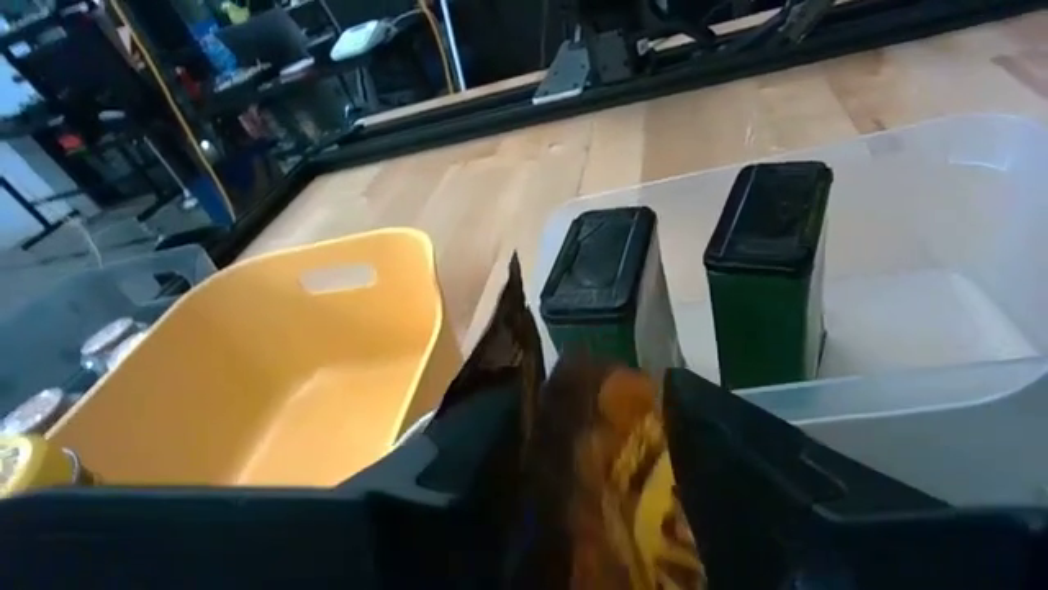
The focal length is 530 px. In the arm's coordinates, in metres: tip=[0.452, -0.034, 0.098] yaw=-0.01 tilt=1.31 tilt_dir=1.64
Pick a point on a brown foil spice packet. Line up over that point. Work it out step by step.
Brown foil spice packet: pixel (591, 431)
Spot straight below the gripper: (588, 423)
Gap right in the image ≈ 0.000 m
Gap up in the image ≈ -0.001 m
Image right, in the arm's axes = (cos(yaw), sin(yaw)) = (cos(-0.01), sin(-0.01)) = (1.000, -0.010)
Image up, in the arm's axes = (-sin(yaw), cos(yaw)) = (0.010, 1.000)
Move = gap right × image right + gap up × image up = 0.000 × (1.000, -0.010) + (-0.001) × (0.010, 1.000) = (0.000, -0.001) m
Goal = tip + move = (0.452, -0.034) + (0.000, -0.001) = (0.452, -0.035) m
Distance to move = √(0.000² + (-0.001)²) = 0.001 m
Lined up already (within 0.02 m)? 0.001 < 0.02, so yes
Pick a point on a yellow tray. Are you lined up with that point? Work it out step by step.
Yellow tray: pixel (297, 361)
Spot straight below the gripper: (588, 423)
Gap right in the image ≈ -0.173 m
Gap up in the image ≈ 0.146 m
Image right, in the arm's axes = (cos(yaw), sin(yaw)) = (cos(-0.01), sin(-0.01)) = (1.000, -0.010)
Image up, in the arm's axes = (-sin(yaw), cos(yaw)) = (0.010, 1.000)
Move = gap right × image right + gap up × image up = -0.173 × (1.000, -0.010) + 0.146 × (0.010, 1.000) = (-0.172, 0.148) m
Goal = tip + move = (0.452, -0.034) + (-0.172, 0.148) = (0.280, 0.114) m
Distance to move = √((-0.172)² + 0.148²) = 0.227 m
Lined up (within 0.02 m)? 0.227 ≥ 0.02, so no
